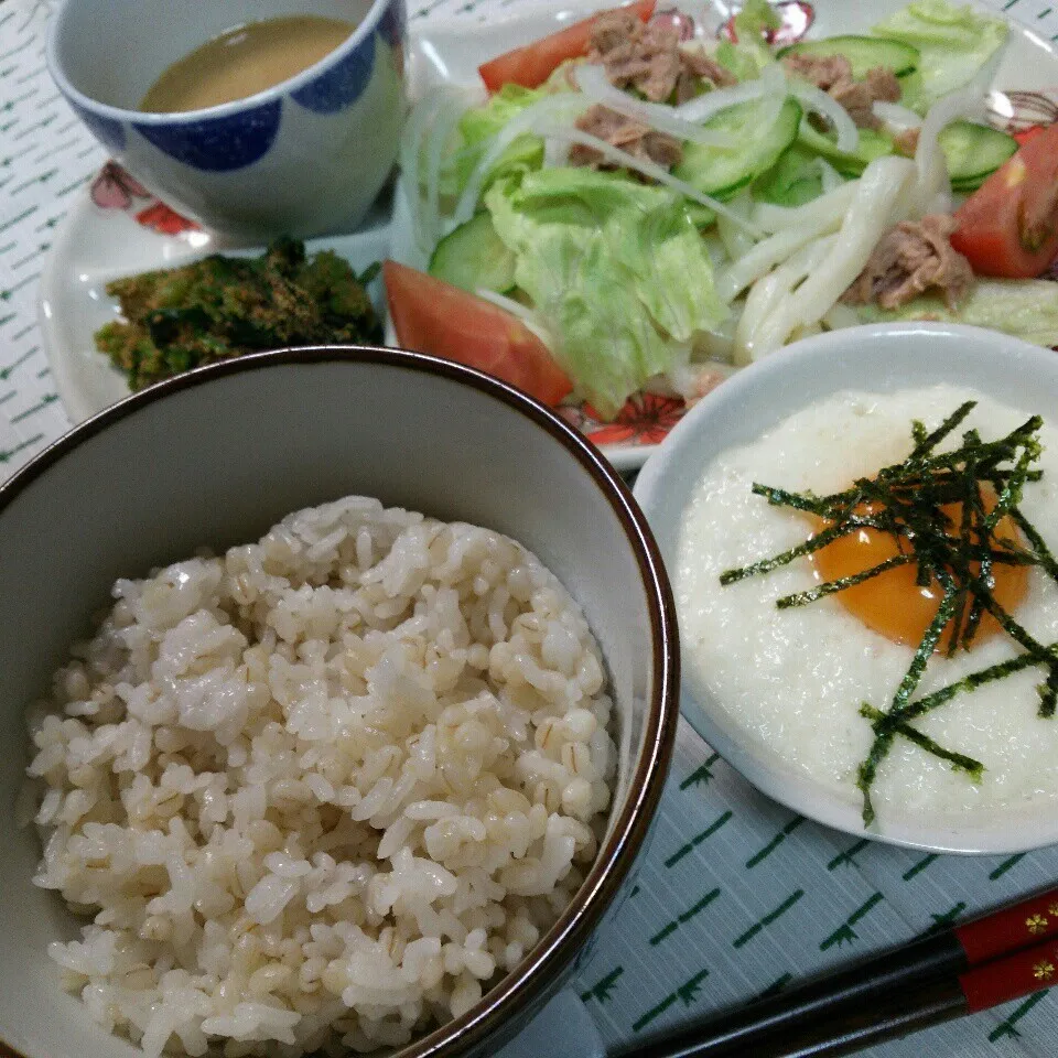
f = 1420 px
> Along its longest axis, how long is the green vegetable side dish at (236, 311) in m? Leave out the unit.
0.059
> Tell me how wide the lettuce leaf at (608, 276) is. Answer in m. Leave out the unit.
0.056
